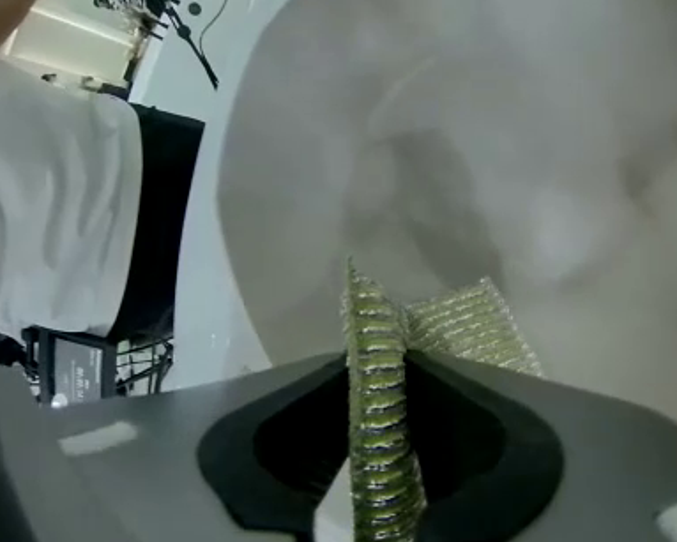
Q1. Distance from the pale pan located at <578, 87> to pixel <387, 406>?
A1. 204 mm

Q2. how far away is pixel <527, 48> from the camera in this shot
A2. 108 mm

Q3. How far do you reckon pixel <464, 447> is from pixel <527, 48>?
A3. 219 mm

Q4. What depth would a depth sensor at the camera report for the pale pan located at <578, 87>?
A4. 97 mm

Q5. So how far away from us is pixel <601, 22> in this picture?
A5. 70 mm

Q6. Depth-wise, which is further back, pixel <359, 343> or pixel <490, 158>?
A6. pixel <490, 158>

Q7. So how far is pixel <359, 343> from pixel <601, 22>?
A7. 239 mm

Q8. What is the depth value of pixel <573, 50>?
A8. 90 mm

